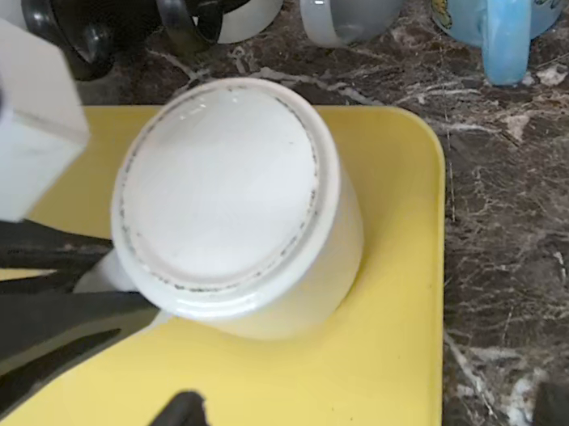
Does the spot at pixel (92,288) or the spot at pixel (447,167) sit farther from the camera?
The spot at pixel (447,167).
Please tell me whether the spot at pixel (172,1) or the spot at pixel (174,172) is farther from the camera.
The spot at pixel (172,1).
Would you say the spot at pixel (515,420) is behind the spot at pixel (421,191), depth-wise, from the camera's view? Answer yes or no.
No.
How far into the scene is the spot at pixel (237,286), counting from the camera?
About 187 mm.
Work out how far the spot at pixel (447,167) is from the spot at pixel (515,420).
About 113 mm.
